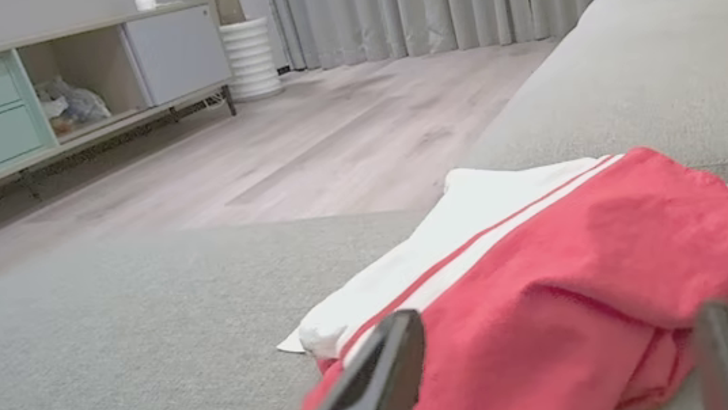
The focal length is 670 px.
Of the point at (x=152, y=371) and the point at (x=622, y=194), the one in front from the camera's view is the point at (x=622, y=194).
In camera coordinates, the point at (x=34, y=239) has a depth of 220.1 cm.
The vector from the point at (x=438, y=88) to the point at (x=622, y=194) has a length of 275.0 cm.
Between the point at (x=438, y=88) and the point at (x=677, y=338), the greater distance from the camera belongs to the point at (x=438, y=88).
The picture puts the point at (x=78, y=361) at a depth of 41.9 cm.
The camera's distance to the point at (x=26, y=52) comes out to 288.7 cm.
